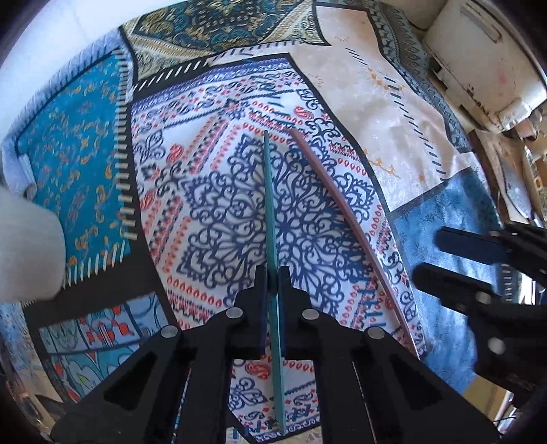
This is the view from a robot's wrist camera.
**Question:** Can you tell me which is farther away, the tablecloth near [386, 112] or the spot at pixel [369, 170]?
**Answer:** Looks like the tablecloth near [386, 112].

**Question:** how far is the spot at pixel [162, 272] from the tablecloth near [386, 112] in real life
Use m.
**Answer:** Close to 0.240 meters.

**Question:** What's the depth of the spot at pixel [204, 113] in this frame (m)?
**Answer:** 0.149 meters or so.

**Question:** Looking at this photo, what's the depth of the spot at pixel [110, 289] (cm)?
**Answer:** The depth is 11.1 centimeters.

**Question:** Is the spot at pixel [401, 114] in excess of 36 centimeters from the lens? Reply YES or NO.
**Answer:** NO

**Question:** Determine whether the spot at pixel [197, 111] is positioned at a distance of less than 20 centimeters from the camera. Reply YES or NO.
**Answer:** YES

